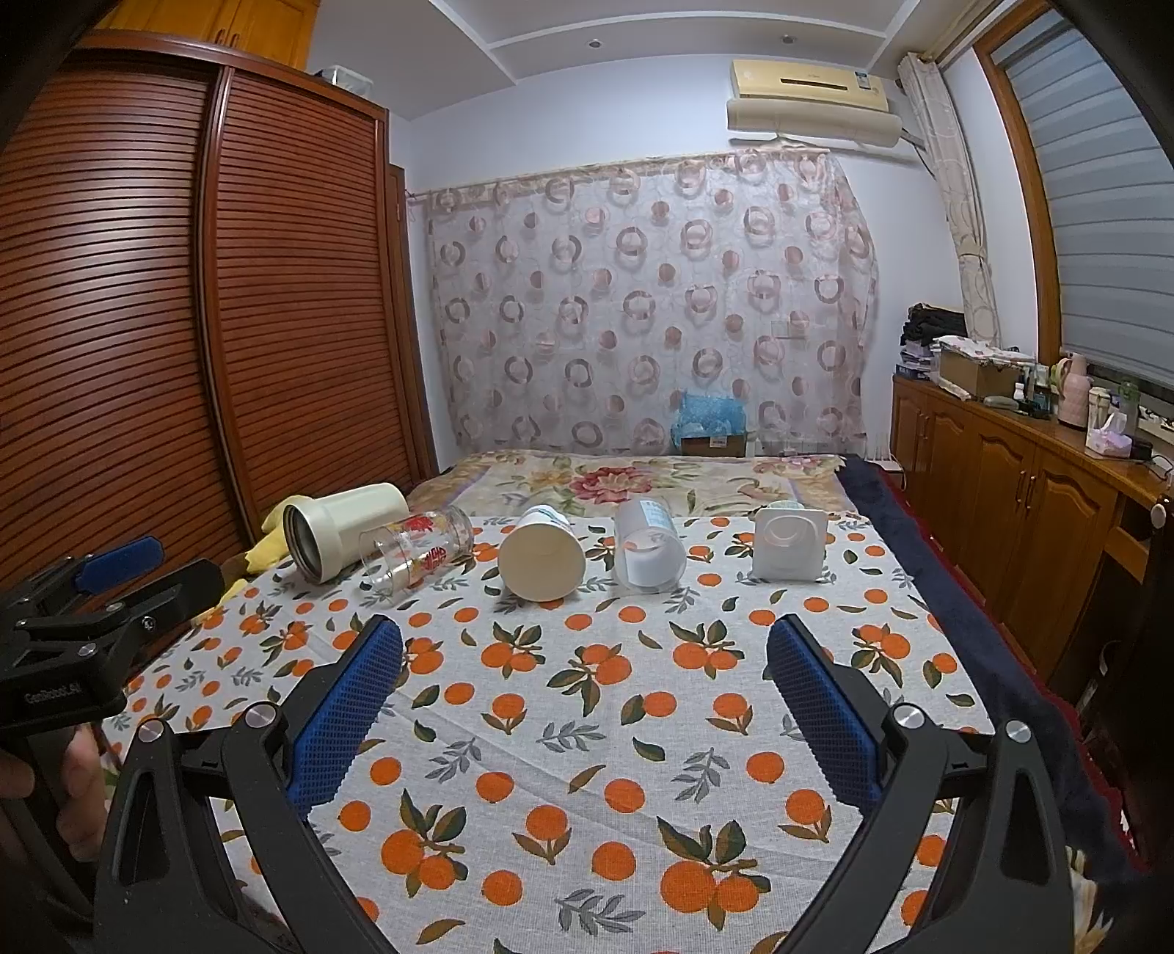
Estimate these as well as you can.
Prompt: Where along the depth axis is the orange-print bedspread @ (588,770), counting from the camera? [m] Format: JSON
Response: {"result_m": 0.213}

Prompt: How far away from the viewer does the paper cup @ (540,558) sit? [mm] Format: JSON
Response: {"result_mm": 364}

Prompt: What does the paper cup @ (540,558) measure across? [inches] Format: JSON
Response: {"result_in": 2.8}

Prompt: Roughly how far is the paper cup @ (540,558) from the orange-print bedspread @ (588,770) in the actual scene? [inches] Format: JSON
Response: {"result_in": 7.2}

